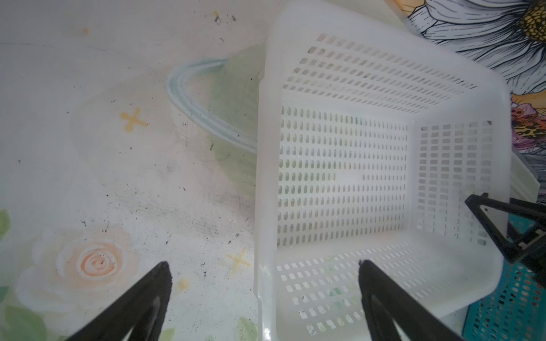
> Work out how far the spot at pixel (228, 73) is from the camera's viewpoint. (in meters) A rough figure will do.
0.22 meters
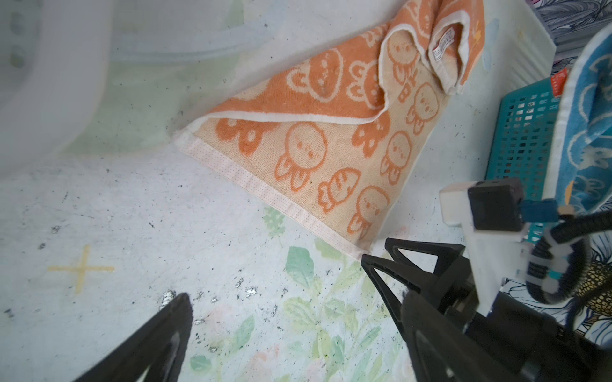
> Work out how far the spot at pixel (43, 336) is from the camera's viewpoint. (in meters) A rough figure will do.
0.14 meters
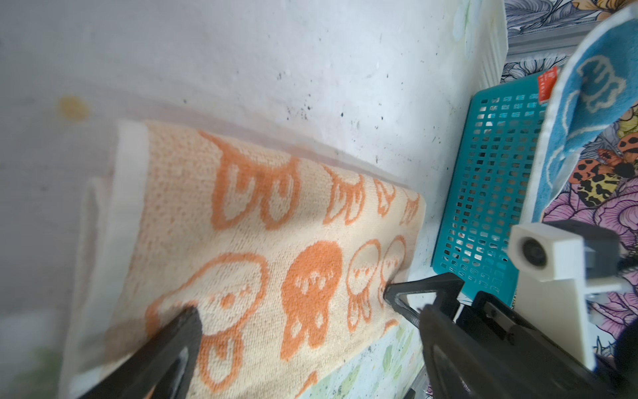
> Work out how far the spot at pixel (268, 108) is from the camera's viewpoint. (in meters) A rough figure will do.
0.10 meters
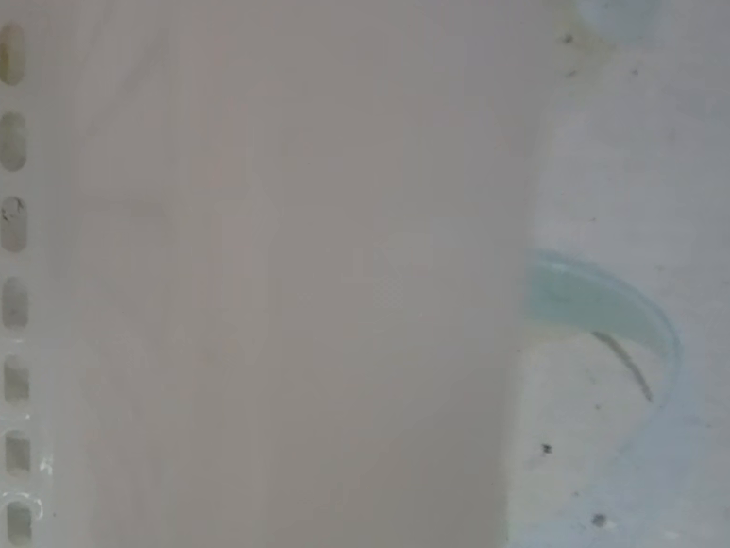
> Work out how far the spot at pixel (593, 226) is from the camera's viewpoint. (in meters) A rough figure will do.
0.15 meters
